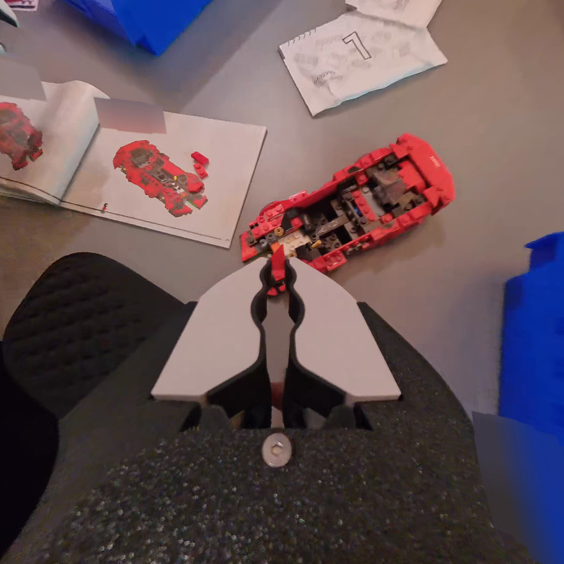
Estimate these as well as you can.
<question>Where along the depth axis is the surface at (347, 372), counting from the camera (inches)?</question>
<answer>It's about 2.7in away.</answer>
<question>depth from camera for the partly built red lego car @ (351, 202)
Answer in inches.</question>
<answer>8.1in or so.</answer>
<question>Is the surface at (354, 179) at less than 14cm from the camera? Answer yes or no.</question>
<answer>No</answer>
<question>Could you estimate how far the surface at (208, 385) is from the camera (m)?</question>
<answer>0.066m.</answer>
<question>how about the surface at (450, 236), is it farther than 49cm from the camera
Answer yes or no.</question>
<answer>No</answer>
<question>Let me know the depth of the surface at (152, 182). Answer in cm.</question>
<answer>It's 24.5cm away.</answer>
